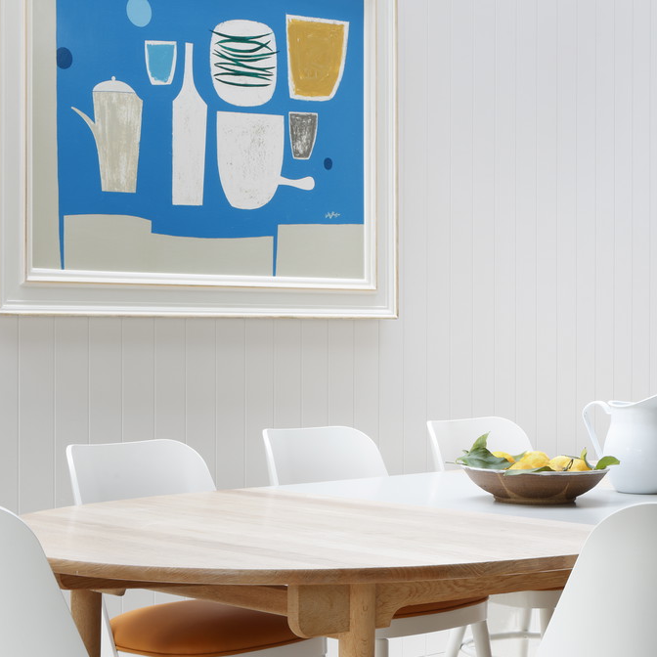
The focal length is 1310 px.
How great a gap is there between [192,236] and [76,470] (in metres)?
1.02

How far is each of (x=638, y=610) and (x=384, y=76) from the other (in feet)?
8.11

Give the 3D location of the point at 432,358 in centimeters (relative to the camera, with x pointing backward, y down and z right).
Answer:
(-420, 10, 33)

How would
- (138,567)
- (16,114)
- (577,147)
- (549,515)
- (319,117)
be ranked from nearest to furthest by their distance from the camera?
(138,567) < (549,515) < (16,114) < (319,117) < (577,147)

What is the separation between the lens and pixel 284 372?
3826mm

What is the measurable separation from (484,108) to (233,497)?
2045 mm

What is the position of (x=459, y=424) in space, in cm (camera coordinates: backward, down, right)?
(-362, 27, 36)

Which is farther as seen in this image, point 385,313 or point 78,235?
point 385,313

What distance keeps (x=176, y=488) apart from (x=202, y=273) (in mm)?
835

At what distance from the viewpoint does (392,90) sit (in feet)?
13.1

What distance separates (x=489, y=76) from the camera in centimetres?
436

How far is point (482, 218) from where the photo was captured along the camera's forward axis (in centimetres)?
434

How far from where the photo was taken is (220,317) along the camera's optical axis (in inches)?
143

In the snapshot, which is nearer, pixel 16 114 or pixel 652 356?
pixel 16 114

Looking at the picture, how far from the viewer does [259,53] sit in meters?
3.74

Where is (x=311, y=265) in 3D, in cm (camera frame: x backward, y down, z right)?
(-386, -19, -5)

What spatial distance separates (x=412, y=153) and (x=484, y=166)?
335 mm

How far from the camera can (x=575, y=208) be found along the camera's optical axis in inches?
183

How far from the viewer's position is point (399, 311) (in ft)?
13.4

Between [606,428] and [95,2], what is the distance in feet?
8.40

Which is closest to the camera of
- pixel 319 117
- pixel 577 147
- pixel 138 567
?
pixel 138 567

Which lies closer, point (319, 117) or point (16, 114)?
point (16, 114)

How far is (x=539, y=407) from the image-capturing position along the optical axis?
4.50m
